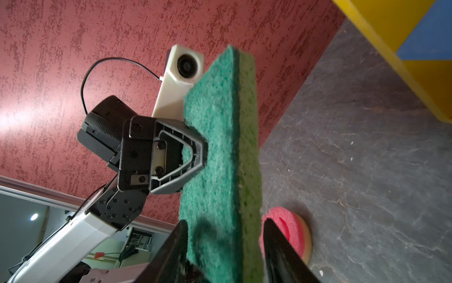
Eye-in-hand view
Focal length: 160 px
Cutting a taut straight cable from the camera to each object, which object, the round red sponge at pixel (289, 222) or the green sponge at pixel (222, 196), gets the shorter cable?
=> the green sponge
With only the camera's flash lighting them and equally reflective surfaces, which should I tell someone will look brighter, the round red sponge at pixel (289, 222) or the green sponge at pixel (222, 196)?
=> the green sponge
